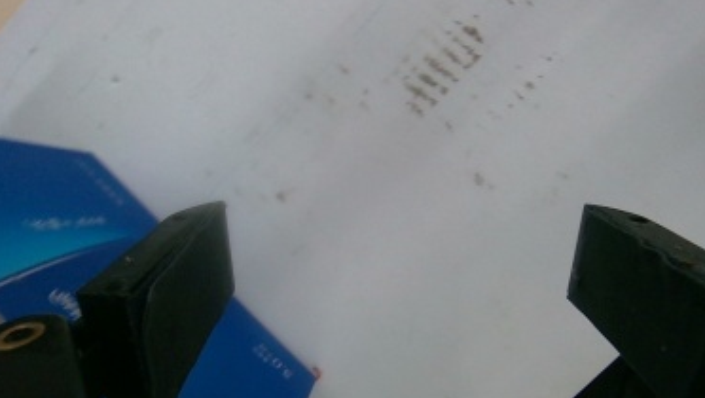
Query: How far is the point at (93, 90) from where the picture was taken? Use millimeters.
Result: 317
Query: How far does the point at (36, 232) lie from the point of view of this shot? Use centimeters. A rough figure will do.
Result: 22
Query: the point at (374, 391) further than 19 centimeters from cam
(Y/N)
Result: Y.
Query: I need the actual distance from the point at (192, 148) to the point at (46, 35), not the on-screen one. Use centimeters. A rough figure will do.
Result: 14
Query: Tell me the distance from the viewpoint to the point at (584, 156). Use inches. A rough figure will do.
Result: 11
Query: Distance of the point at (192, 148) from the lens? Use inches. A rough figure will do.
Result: 12
